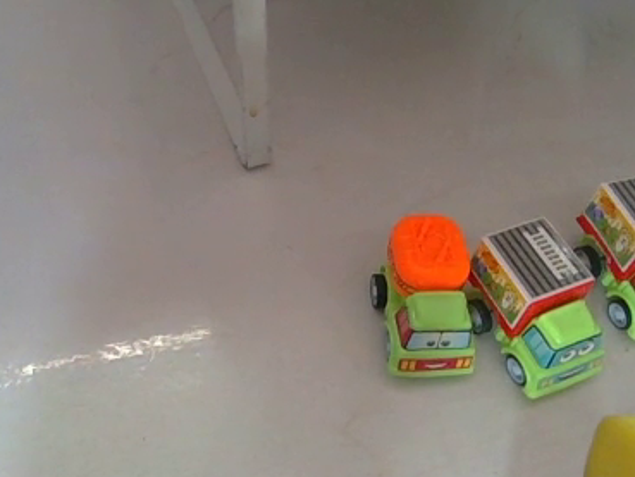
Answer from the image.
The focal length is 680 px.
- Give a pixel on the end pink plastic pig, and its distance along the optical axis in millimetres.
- I'd need a view that shows the end pink plastic pig, and this one doesn't.
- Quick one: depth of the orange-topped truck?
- 233 millimetres
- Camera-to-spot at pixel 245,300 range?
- 260 millimetres
